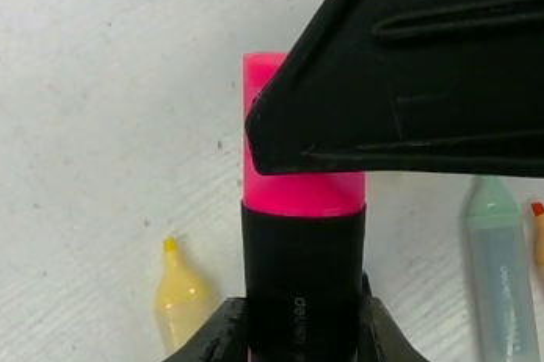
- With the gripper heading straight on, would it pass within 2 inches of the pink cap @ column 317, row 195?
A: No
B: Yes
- B: Yes
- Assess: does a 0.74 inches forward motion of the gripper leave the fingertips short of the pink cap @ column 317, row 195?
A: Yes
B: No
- B: No
